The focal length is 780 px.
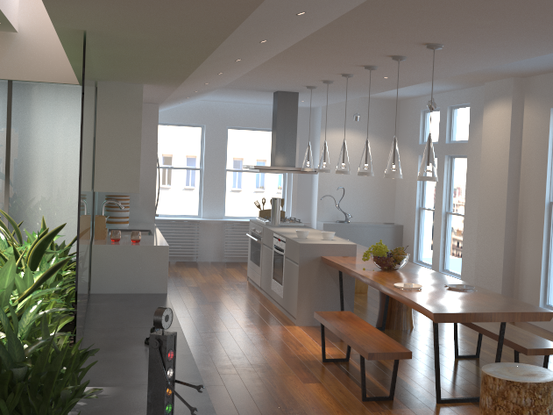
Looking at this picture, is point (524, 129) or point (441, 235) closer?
point (524, 129)

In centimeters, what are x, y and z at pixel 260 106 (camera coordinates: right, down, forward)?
(-25, -161, 1250)

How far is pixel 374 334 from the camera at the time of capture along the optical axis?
18.7 ft

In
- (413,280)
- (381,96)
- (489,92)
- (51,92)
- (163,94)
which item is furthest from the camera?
(381,96)

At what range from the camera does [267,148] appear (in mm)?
12705

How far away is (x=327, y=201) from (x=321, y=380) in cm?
657

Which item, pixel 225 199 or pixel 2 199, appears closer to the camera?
pixel 2 199

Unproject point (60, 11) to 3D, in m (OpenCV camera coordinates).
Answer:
(-1.00, -0.90, 3.68)

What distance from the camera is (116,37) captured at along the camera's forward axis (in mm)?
4367

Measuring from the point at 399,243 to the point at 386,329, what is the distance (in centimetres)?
448

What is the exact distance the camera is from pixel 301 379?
5876mm

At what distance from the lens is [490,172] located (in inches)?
356

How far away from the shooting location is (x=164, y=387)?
361cm

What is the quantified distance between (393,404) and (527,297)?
3658 millimetres

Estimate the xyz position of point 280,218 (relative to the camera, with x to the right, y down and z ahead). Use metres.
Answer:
(0.05, 0.14, 9.62)

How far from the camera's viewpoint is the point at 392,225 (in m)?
12.1

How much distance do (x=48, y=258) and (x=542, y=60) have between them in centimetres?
475

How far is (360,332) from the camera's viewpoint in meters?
5.79

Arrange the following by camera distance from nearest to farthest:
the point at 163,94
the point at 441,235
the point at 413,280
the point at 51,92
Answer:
the point at 413,280
the point at 51,92
the point at 163,94
the point at 441,235

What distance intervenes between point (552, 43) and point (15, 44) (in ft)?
16.0

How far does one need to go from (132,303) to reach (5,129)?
2181mm

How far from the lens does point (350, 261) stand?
7.49m

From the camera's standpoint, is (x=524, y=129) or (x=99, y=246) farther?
(x=524, y=129)
